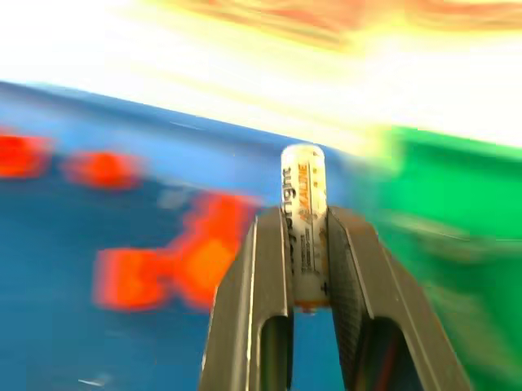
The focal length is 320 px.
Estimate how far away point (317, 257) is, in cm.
8.4
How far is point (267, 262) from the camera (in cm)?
6.7
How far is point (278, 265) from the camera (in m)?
0.066
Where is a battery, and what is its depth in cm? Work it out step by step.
Position in the image: (303, 175)
Edges: (302, 144), (308, 311)
Apparent size = √((308 − 302)² + (311 − 144)²) = 167 px
Physical size ≈ 4.8 cm
Distance = focal length × physical size ÷ apparent size = 320 × 4.8 ÷ 167 = 9.2 cm
